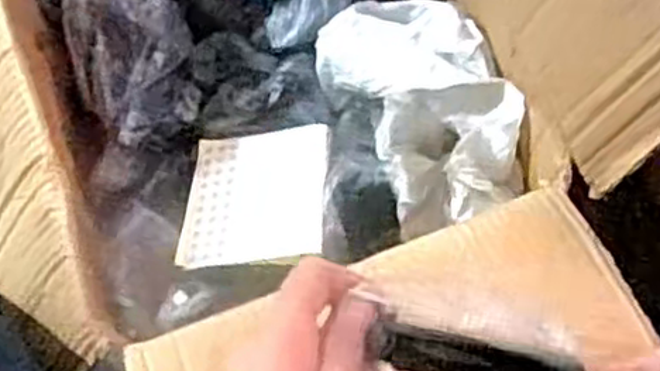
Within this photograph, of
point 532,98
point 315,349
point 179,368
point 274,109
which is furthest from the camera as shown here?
point 274,109

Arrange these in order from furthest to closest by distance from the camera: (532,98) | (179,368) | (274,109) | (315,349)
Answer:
1. (274,109)
2. (532,98)
3. (179,368)
4. (315,349)

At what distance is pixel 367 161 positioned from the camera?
758mm

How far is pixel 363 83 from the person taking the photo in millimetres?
813

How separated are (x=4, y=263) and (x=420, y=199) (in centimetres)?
33.7

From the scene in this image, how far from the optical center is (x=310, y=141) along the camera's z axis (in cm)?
78.8

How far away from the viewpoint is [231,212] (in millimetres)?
764

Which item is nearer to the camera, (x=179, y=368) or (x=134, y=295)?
(x=179, y=368)

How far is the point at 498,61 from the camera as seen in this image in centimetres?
79.6

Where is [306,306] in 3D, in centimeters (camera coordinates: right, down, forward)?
(-1.1, 5.6, 43.1)

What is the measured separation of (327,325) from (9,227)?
1.304 feet

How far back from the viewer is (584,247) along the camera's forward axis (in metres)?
0.640

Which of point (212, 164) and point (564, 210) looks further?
point (212, 164)

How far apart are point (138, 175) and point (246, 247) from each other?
0.146 meters

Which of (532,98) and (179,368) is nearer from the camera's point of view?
(179,368)

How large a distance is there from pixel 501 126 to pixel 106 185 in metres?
0.342

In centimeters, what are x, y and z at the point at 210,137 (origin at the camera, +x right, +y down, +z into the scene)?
(-10.5, -4.2, 83.0)

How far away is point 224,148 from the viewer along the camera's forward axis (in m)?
0.805

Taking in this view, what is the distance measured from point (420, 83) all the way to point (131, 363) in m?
0.333

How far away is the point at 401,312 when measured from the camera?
0.457m

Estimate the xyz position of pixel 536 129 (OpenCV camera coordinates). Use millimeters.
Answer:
(163, -44, 744)

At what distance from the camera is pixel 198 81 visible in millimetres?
862

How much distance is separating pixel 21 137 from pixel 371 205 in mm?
270
